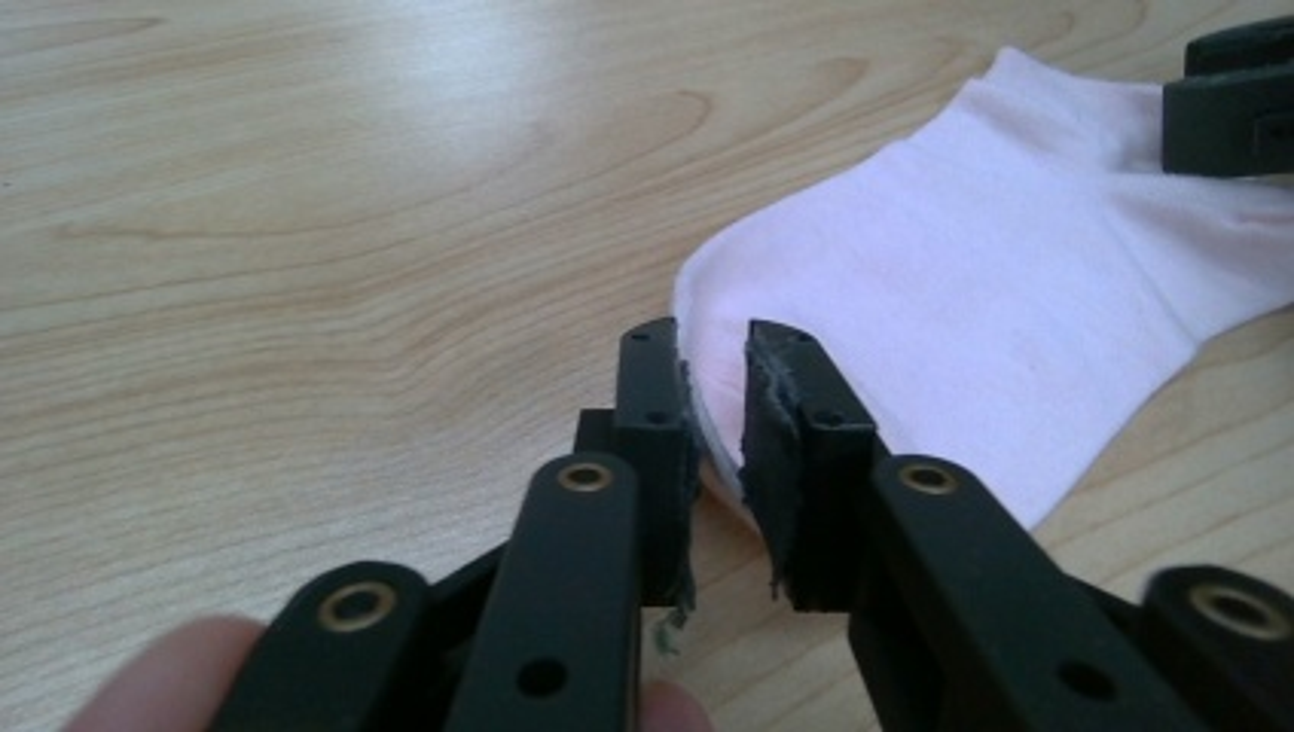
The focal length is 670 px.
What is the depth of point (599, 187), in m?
0.148
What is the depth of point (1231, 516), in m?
0.132
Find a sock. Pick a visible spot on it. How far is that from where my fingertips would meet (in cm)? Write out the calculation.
Where the fingertips would meet: at (706, 378), depth ≈ 11.2 cm
Sock: at (1011, 272), depth ≈ 15.0 cm
Forward = object depth - fingertip depth = 15.0 - 11.2 = 3.8 cm
Right of the fingertips ≈ 7.3 cm
Down from the fingertips ≈ -2.3 cm
Total distance = sqrt(forward^2 + right^2 + down^2) = sqrt(3.8^2 + 7.3^2 + (-2.3)^2) = 8.5 cm
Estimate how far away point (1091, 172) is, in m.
0.165
